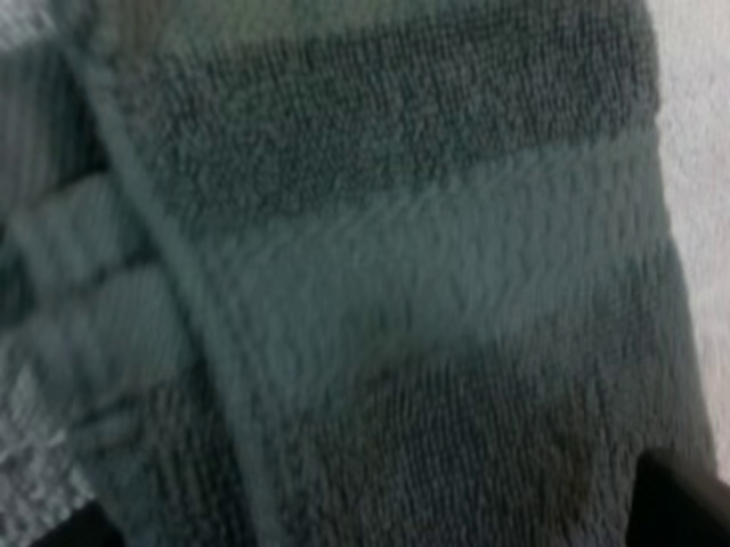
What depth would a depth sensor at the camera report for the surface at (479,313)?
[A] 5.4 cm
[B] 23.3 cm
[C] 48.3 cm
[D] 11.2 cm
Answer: [D] 11.2 cm
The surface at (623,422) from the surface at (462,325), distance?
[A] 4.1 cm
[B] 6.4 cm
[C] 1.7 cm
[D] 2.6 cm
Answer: [A] 4.1 cm
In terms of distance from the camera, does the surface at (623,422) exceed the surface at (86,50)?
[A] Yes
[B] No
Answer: [A] Yes
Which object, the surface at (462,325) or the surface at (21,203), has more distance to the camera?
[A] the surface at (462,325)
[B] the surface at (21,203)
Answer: [A] the surface at (462,325)
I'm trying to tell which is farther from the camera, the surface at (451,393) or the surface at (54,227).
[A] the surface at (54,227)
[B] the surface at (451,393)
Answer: [B] the surface at (451,393)
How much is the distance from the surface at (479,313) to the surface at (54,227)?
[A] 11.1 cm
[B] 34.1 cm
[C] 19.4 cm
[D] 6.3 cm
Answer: [D] 6.3 cm
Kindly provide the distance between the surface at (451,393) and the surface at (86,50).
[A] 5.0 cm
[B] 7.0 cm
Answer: [B] 7.0 cm
